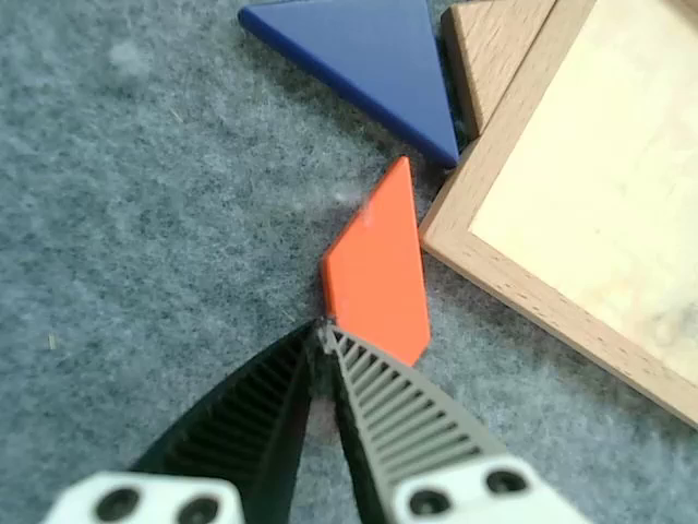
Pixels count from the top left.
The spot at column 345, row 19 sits 4.6 in from the camera.
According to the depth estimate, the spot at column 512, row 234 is 5.3 in from the camera.
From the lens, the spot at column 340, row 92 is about 4.8 in away.
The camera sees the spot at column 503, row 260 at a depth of 5.1 in.
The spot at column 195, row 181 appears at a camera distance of 4.7 in.
